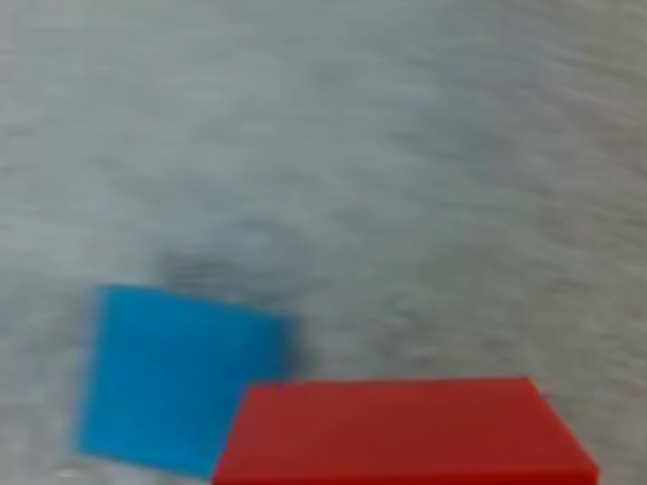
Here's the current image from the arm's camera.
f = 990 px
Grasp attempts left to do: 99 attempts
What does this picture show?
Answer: It shows a blurry view of a red block-like object and a blue one against a greyish surface.
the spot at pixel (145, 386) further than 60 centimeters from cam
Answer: No.
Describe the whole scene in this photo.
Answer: A red block-like object sits at the bottom edge of the view, overlapping a blue square-looking object to its left. Behind them is a plain greyish surface that fills the rest of the frame. The picture is blurry, so little texture can be made out.
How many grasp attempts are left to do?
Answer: There are 99 attempts left to do.
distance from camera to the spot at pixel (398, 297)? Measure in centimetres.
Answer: About 26.0 centimeters.
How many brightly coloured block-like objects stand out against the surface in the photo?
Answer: There are two brightly coloured block-like objects.
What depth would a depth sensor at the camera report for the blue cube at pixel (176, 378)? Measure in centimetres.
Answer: About 23.5 centimeters.
